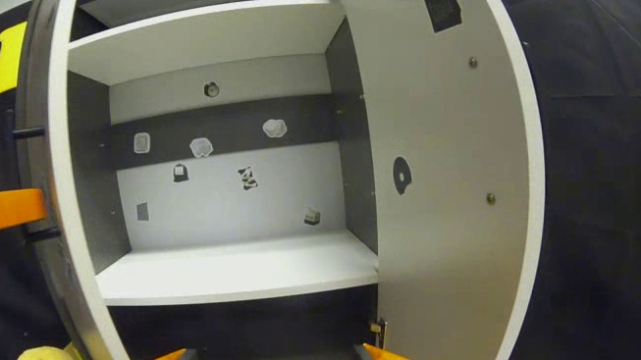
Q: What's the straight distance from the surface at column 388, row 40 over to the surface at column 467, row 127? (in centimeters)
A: 15.3
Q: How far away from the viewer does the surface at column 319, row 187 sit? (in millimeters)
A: 666
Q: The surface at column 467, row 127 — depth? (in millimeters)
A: 194
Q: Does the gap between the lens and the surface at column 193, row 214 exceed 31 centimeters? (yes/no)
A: yes
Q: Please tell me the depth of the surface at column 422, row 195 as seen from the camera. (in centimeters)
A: 27.1
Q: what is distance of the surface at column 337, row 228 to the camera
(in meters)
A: 0.676
